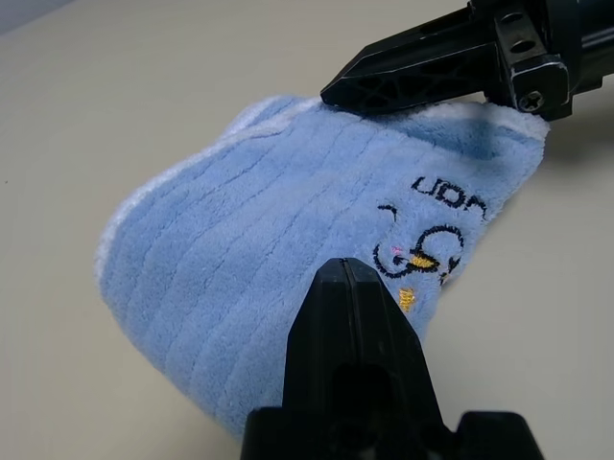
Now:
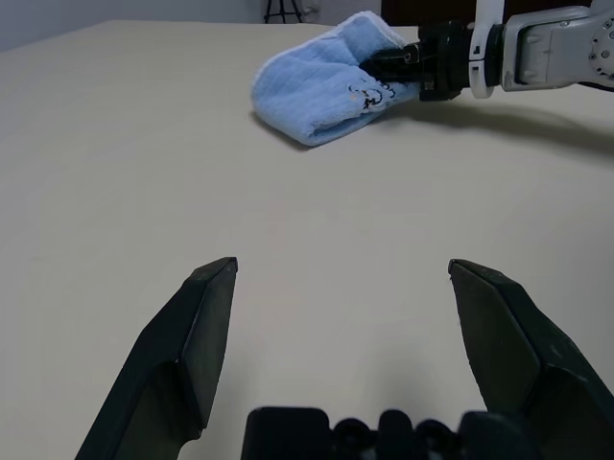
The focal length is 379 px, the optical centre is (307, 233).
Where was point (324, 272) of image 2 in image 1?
out of view
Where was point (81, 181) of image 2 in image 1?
out of view
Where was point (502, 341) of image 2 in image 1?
on the gripper
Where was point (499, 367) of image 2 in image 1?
on the gripper
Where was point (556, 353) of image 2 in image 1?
on the gripper
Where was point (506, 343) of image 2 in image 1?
on the gripper
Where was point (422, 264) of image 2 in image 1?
out of view
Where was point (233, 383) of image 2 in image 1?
out of view
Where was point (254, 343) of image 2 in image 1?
out of view
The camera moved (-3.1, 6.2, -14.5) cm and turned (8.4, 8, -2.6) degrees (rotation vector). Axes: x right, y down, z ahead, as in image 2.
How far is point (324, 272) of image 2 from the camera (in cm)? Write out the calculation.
Same point in image 1: out of view, so can't triangulate
Depth ≈ 23.2 cm
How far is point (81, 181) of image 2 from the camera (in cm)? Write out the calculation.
Same point in image 1: out of view, so can't triangulate
Depth ≈ 32.4 cm
